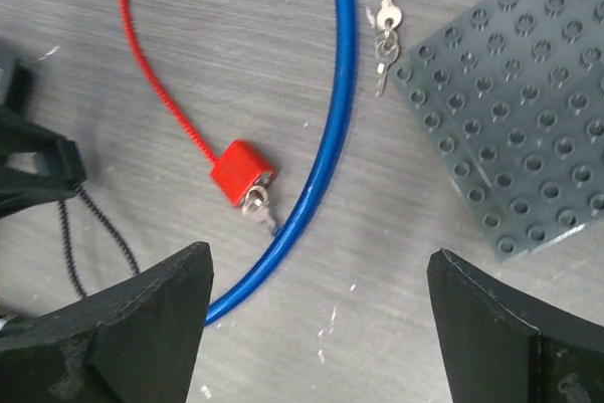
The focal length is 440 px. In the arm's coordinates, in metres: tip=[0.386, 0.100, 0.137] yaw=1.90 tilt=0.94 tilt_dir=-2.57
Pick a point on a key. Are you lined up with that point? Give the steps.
Key: pixel (389, 17)
Spot straight below the gripper: (387, 238)
Gap right in the image ≈ 0.004 m
Gap up in the image ≈ 0.133 m
Image right, in the arm's axes = (cos(yaw), sin(yaw)) = (cos(1.90), sin(1.90)) = (-0.323, 0.946)
Image up, in the arm's axes = (-sin(yaw), cos(yaw)) = (-0.946, -0.323)
Move = gap right × image right + gap up × image up = 0.004 × (-0.323, 0.946) + 0.133 × (-0.946, -0.323) = (-0.127, -0.039) m
Goal = tip + move = (0.386, 0.100) + (-0.127, -0.039) = (0.259, 0.061) m
Distance to move = √((-0.127)² + (-0.039)²) = 0.133 m
Lined up (within 0.02 m)? 0.133 ≥ 0.02, so no
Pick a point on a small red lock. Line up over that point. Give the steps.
Small red lock: pixel (241, 171)
Spot straight below the gripper: (387, 238)
Gap right in the image ≈ -0.088 m
Gap up in the image ≈ 0.042 m
Image right, in the arm's axes = (cos(yaw), sin(yaw)) = (cos(1.90), sin(1.90)) = (-0.323, 0.946)
Image up, in the arm's axes = (-sin(yaw), cos(yaw)) = (-0.946, -0.323)
Move = gap right × image right + gap up × image up = -0.088 × (-0.323, 0.946) + 0.042 × (-0.946, -0.323) = (-0.011, -0.097) m
Goal = tip + move = (0.386, 0.100) + (-0.011, -0.097) = (0.375, 0.003) m
Distance to move = √((-0.011)² + (-0.097)²) = 0.098 m
Lined up before the move (within 0.02 m)? 0.098 ≥ 0.02, so no
